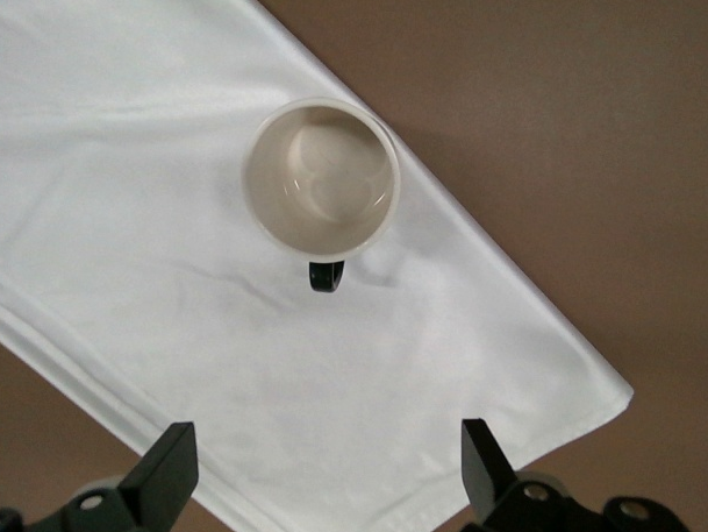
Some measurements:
Compare the depth of pixel (634, 25) and the cloth located at (321, 458); which is closer to the camera? pixel (634, 25)
Compare the depth of pixel (272, 406) and pixel (519, 96); which is closer to the camera? pixel (519, 96)
distance camera pixel (57, 148) roughly 326 mm
How far back from the lens is pixel (601, 146)? roughly 297 mm
does pixel (641, 326) exceed 180 mm in distance from the camera
Return a boolean. true
For this image, determine the depth of pixel (124, 194). roughly 334 mm
